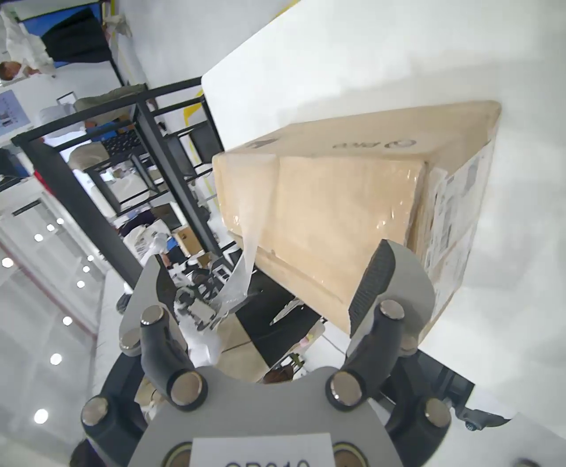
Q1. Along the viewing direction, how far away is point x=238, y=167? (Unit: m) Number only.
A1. 0.281

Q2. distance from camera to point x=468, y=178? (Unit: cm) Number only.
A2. 16.4

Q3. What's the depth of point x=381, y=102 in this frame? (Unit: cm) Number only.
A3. 25.8

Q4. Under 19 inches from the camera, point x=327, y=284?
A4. yep

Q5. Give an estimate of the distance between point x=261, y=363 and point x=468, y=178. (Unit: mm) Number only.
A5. 973

